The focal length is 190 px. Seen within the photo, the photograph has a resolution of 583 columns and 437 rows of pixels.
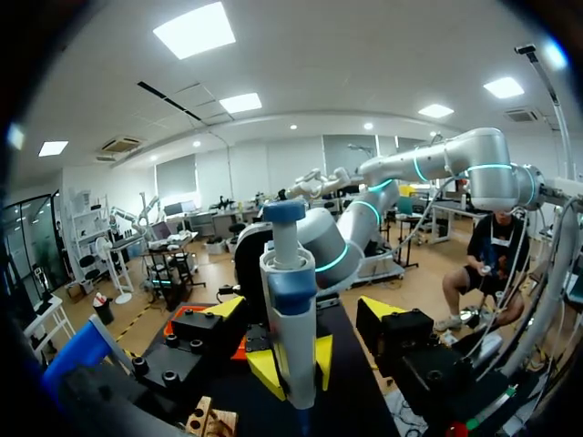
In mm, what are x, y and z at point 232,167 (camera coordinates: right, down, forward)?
(-1905, -1699, 5000)

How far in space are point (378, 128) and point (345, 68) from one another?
297.0cm

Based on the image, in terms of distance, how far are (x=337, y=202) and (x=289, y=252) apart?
474.5 centimetres

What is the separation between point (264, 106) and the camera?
2.863 m

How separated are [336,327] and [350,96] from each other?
3.290 meters

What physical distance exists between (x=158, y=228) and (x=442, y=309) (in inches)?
123.96

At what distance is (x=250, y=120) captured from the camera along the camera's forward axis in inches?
127.01

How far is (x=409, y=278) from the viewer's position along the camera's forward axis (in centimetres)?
206.8

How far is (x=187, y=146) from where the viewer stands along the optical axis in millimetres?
3873

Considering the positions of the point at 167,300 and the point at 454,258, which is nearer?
the point at 167,300

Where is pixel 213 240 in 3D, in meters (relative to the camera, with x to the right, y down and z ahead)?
(-1.809, 0.274, 3.729)

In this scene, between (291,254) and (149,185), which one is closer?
(291,254)

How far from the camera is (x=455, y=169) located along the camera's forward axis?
0.332m

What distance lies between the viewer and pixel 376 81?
199.5cm

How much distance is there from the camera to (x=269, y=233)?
0.191 m

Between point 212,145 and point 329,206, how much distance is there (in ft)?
11.371

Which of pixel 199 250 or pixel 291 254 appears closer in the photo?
pixel 291 254

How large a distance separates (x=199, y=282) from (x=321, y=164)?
164.78 inches

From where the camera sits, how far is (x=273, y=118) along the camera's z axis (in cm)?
325.5

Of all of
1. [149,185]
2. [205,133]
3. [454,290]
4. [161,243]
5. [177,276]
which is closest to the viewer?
[454,290]

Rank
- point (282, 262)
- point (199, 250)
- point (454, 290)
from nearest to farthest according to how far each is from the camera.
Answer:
point (282, 262)
point (454, 290)
point (199, 250)

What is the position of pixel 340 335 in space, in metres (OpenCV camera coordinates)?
(0.118, 0.323, 0.506)

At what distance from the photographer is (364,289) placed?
2.008 metres
